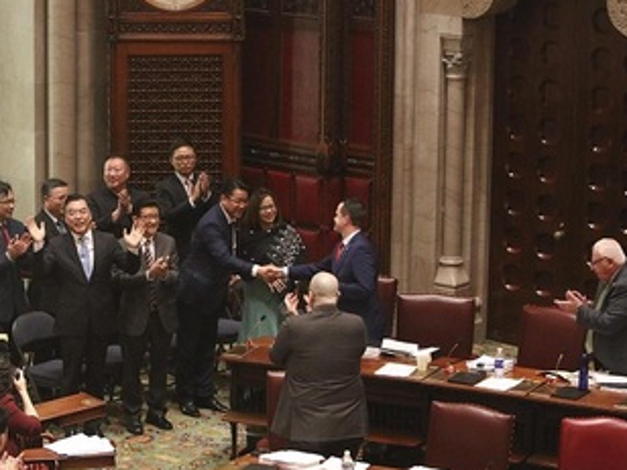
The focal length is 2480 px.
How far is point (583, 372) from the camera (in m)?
14.461
